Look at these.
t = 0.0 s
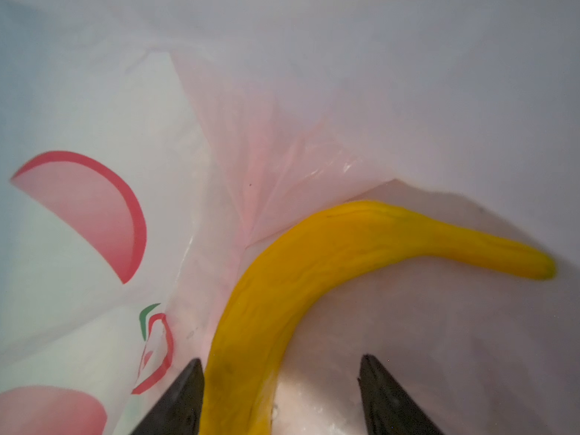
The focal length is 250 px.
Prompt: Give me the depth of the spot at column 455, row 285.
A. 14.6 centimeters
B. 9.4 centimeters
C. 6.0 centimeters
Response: B

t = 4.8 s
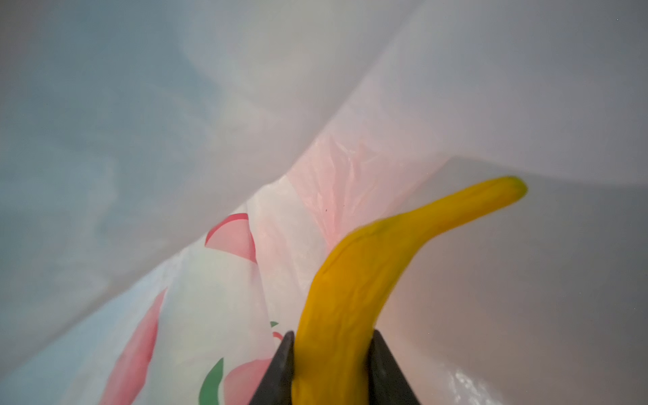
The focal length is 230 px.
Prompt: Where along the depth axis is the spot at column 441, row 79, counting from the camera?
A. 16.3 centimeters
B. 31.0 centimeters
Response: A

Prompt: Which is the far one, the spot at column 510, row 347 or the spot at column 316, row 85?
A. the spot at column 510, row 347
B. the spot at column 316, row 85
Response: B

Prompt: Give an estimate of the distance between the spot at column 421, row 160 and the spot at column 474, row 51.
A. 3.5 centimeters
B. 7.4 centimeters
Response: B

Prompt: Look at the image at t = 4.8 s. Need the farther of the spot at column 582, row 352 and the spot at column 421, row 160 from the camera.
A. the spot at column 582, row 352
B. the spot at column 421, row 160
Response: B

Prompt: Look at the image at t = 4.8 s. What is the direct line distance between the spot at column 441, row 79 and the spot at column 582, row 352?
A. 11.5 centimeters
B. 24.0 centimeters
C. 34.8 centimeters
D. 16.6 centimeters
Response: D

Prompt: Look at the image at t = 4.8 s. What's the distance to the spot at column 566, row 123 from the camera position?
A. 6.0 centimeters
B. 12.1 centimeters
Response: B

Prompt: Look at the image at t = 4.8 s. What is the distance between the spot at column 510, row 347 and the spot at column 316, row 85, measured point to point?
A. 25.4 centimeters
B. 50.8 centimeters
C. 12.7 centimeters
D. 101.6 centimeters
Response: A

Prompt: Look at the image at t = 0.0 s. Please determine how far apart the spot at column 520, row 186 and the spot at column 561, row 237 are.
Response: 1.9 centimeters

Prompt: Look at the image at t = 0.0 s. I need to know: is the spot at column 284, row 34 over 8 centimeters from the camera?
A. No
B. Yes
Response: B

